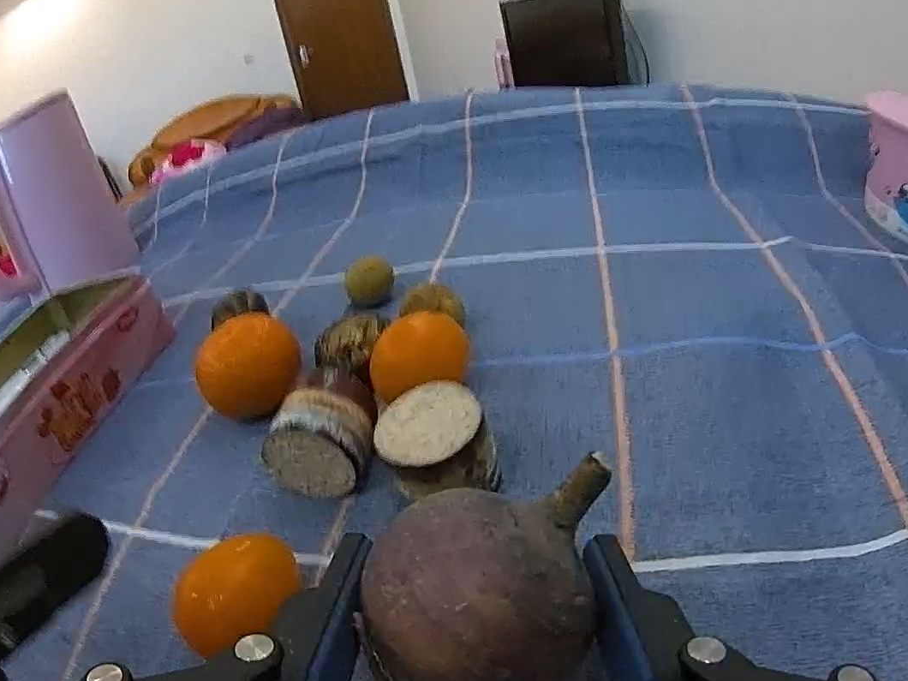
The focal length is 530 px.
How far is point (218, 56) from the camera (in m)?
3.025
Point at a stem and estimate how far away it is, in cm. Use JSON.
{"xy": [566, 506], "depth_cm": 10.0}
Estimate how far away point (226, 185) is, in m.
0.433
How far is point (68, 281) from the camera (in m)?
0.394
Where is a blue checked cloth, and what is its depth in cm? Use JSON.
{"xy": [881, 456], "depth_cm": 13.3}
